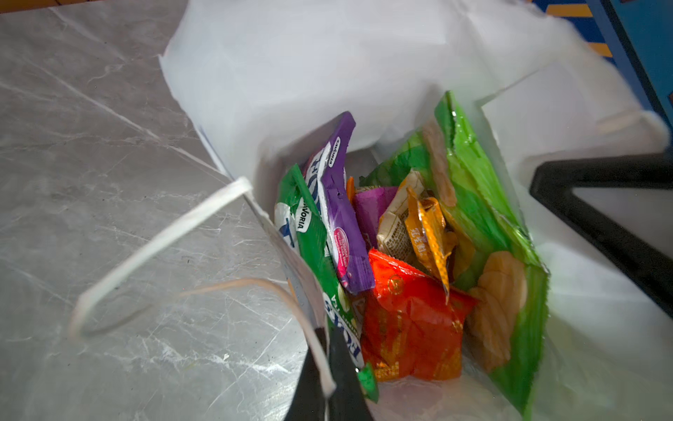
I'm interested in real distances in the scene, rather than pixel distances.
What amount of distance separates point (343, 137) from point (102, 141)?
347mm

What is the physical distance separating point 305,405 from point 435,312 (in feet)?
0.379

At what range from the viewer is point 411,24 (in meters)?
0.102

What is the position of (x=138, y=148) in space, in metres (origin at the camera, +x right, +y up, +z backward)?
(-0.262, 0.074, -0.325)

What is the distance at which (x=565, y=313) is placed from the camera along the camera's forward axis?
13.9 cm

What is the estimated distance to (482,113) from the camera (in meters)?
0.141

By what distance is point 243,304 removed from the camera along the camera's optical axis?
0.317 meters

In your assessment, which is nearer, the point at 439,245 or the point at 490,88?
the point at 490,88

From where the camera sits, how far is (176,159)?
33.0 centimetres

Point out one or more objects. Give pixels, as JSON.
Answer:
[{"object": "cord handle", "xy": [153, 248]}]

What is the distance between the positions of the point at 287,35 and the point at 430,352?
0.594ft

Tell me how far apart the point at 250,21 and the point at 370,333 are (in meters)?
0.168

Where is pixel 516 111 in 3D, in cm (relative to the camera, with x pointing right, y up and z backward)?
(10.1, 4.8, -12.7)

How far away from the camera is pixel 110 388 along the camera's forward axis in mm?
280

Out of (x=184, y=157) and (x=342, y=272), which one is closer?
(x=342, y=272)

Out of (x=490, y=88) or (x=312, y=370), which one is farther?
(x=490, y=88)

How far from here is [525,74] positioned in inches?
4.47

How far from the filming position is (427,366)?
15.2cm
